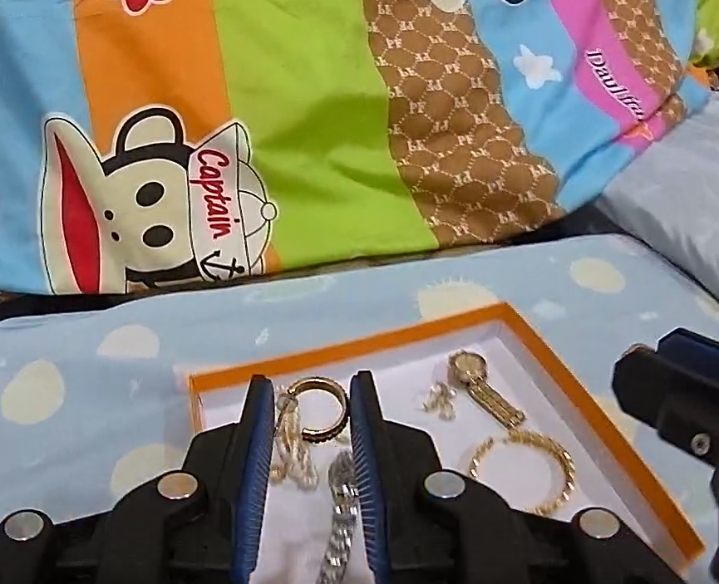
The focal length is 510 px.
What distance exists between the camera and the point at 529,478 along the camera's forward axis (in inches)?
9.99

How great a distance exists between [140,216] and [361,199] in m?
0.205

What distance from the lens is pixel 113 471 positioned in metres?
0.250

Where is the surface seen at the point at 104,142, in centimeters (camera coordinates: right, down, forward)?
(-21.0, -12.3, 37.2)

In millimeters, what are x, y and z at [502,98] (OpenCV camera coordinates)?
(158, -205, 508)

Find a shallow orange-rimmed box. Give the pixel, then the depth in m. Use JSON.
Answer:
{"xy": [455, 581], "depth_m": 0.065}

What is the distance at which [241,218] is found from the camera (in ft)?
1.454

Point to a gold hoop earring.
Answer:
(313,402)

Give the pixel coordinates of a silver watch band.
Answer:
[342, 526]

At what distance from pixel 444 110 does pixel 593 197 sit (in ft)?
0.581

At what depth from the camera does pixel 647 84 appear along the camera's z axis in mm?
575

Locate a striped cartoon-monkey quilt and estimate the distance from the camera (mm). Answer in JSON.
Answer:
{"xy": [226, 7], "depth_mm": 413}

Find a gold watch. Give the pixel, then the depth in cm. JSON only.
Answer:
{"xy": [479, 385], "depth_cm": 30.2}

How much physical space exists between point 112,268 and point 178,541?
387mm

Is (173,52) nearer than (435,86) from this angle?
Yes

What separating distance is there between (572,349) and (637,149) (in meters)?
0.325

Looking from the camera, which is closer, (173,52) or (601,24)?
(173,52)

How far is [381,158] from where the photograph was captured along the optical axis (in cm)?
48.0

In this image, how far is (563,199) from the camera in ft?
1.562

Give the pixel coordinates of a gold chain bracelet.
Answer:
[525, 467]

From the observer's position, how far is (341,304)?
1.233 ft

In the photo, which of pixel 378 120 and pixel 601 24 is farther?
pixel 601 24

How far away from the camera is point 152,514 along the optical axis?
0.070m
